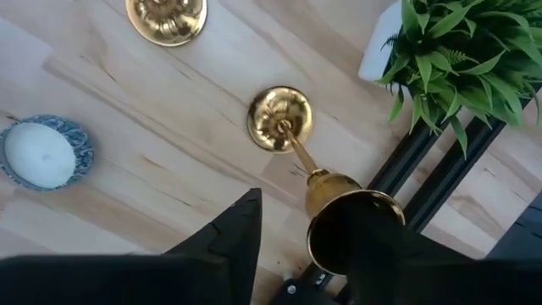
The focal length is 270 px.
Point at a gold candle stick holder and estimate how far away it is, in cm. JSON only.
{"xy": [168, 20], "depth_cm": 22.5}
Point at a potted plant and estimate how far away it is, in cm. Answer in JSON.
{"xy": [463, 63], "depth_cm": 15.3}
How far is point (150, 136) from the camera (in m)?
0.252
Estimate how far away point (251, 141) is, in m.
0.264
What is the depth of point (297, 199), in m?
0.282
